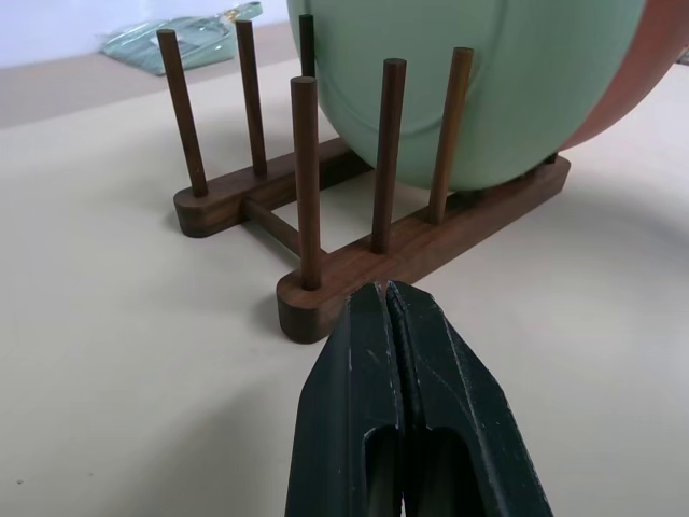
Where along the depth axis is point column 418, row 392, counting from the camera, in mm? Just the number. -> 63
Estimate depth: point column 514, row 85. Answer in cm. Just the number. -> 16.1
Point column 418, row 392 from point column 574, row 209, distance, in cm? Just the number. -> 23.6
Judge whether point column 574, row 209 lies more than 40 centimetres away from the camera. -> no
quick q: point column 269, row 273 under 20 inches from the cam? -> yes
